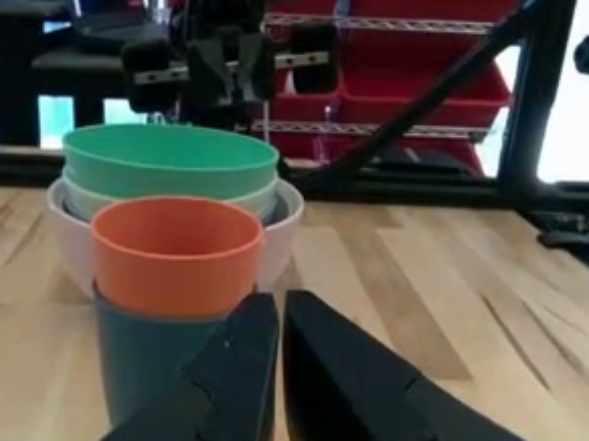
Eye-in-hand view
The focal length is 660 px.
Input: What is the depth value of the spot at pixel [193, 282]?
Output: 0.272 m.
Input: Is the camera more than 0.2 m away from the spot at pixel [347, 389]? (Y/N)
Output: N.
Input: In three-dimensional space, how far apart are the spot at pixel [193, 282] and the spot at pixel [120, 263]?
Output: 0.032 m.
